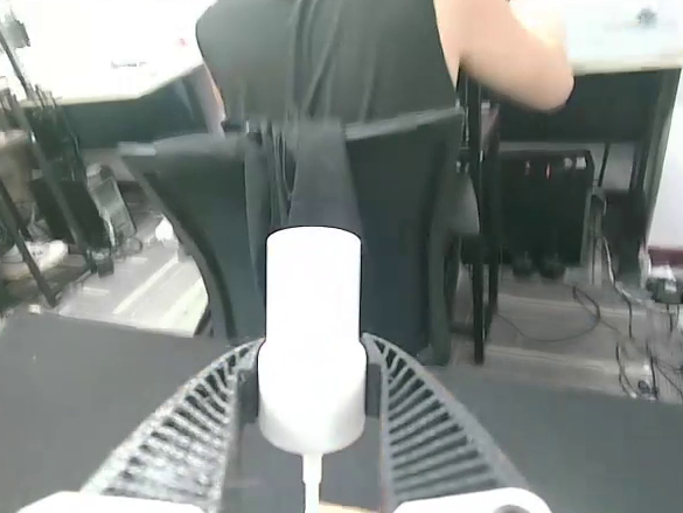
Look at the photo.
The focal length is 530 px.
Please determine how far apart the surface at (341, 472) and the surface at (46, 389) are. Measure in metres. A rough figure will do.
They're about 0.35 m apart.

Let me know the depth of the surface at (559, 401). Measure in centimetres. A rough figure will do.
Maybe 45 cm.

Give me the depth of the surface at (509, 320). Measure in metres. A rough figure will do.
I'd estimate 1.57 m.

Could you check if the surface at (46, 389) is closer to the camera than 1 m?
Yes

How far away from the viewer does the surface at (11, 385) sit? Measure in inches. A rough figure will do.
Depth: 23 in.

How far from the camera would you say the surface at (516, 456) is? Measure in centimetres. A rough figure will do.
About 41 cm.

